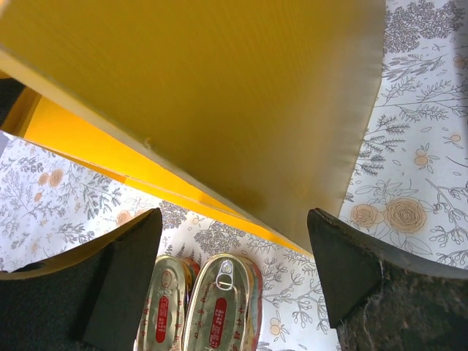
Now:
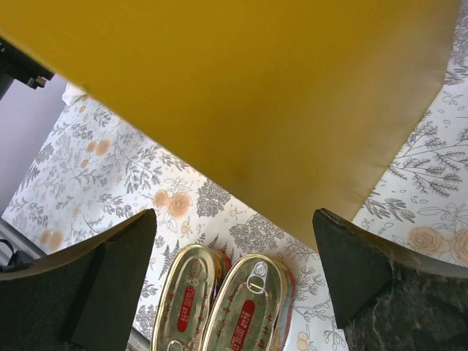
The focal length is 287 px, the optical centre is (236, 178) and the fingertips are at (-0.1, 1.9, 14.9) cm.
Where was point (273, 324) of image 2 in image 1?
[245, 315]
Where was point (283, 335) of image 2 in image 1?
[256, 324]
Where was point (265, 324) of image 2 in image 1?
[238, 316]
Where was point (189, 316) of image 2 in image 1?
[166, 325]
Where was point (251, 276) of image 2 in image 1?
[219, 275]
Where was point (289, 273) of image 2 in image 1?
[254, 267]
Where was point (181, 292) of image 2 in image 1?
[155, 304]
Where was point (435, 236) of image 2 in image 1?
[371, 210]
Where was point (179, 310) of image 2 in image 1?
[156, 322]
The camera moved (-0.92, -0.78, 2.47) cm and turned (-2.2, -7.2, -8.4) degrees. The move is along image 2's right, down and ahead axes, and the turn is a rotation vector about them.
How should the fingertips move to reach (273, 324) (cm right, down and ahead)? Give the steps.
Match in image 1: (245, 315)
Lens distortion: small
Corrected for the turn = (245, 315) rotated by (2.2, 7.2, 8.4) degrees = (262, 305)
Parallax in y = 305 - 324 = -19 px
Pixels from centre = 305 - 178 = 127 px
Depth = (focal length × move down - pixels from centre × move ahead) / parallax = (287 × (-0.78) - 127 × 2.47) / (-19) = (-223.86 - 313.69) / (-19) = -537.55 / (-19) = 28.3 cm
Right of the camera = (x - centre x) × depth / focal length = (273 - 236) × 28.3 / 287 = 3.6 cm
Down from the camera = (y - centre y) × depth / focal length = (324 - 178) × 28.3 / 287 = 14.4 cm
Offset = (right, down, depth) - fingertips = (3.6, 14.4, 28.3) - (-0.1, 1.9, 14.9) = (3.7, 12.5, 13.4) cm
Between the fingers? no
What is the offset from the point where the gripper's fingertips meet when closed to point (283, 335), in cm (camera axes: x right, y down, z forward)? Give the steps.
Match in image 1: (256, 324)
Lens distortion: small
Corrected for the turn = (256, 324) rotated by (2.2, 7.2, 8.4) degrees = (271, 316)
Parallax in y = 316 - 335 = -19 px
Pixels from centre = 316 - 178 = 138 px
Depth = (focal length × move down - pixels from centre × move ahead) / parallax = (287 × (-0.78) - 138 × 2.47) / (-19) = (-223.86 - 340.86) / (-19) = -564.72 / (-19) = 29.7 cm
Right of the camera ≈ 4.9 cm
Down from the camera ≈ 16.4 cm
Offset = (right, down, depth) - fingertips = (4.9, 16.4, 29.7) - (-0.1, 1.9, 14.9) = (5.0, 14.5, 14.8) cm
Between the fingers? no
